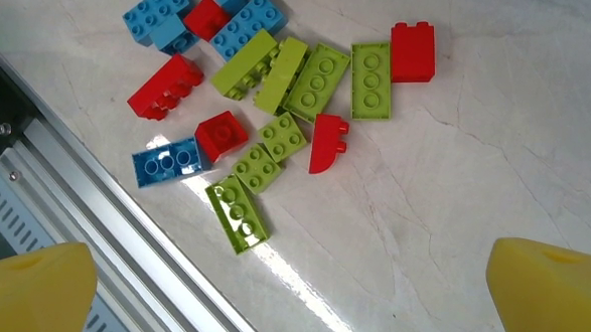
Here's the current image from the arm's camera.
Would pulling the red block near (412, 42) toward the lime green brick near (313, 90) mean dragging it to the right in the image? No.
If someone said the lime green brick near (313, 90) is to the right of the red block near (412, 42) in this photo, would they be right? No.
